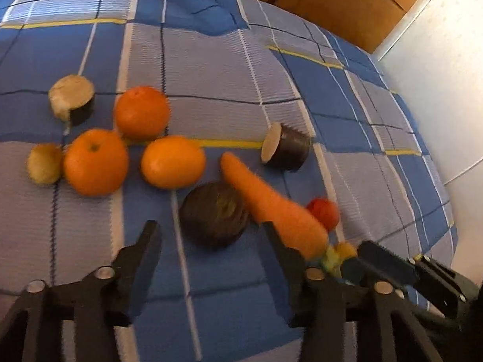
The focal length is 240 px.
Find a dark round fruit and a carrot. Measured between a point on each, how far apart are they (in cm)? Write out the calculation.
Dark round fruit: at (213, 214), depth ≈ 14.0 cm
Carrot: at (301, 232), depth ≈ 14.8 cm
Difference in the image plane ≈ 6.1 cm
Depth difference = 14.8 - 14.0 = 0.8 cm
Distance = sqrt(difference in the image plane^2 + depth difference^2) = sqrt(6.1^2 + 0.8^2) = 6.2 cm
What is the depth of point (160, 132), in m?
0.166
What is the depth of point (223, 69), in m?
0.237
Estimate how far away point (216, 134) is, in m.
0.196
